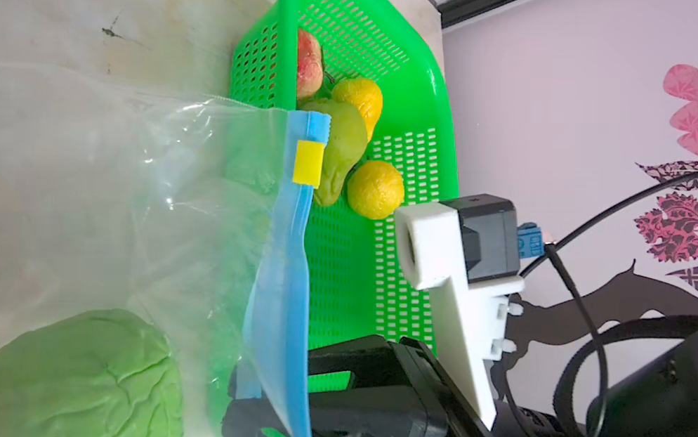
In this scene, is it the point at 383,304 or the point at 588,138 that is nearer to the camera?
the point at 383,304

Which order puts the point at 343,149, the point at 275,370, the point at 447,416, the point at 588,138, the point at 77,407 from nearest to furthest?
1. the point at 275,370
2. the point at 77,407
3. the point at 447,416
4. the point at 343,149
5. the point at 588,138

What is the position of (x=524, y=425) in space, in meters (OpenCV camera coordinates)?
(0.078, 0.088, 0.223)

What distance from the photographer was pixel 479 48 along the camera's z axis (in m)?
0.82

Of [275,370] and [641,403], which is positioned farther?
[641,403]

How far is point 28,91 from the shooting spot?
0.24 meters

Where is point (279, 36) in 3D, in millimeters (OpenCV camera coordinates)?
(-44, -107, 290)

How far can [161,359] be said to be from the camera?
0.16 metres

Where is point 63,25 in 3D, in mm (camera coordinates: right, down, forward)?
(-171, -107, 265)

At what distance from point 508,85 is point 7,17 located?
713 millimetres

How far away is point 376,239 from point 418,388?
12.07 inches

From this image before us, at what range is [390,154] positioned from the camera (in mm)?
519

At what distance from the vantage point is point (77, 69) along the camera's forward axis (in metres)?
0.27

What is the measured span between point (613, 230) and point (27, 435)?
719mm

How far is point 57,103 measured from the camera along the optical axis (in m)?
0.26

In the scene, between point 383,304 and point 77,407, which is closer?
point 77,407

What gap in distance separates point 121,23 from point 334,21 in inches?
6.97

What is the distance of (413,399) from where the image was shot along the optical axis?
7.69 inches

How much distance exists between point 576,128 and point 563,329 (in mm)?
277

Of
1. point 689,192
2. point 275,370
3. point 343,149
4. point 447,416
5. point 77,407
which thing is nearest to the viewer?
point 275,370

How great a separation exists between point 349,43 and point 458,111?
0.44m

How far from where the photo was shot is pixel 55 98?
0.26m

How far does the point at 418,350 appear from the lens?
0.809 ft
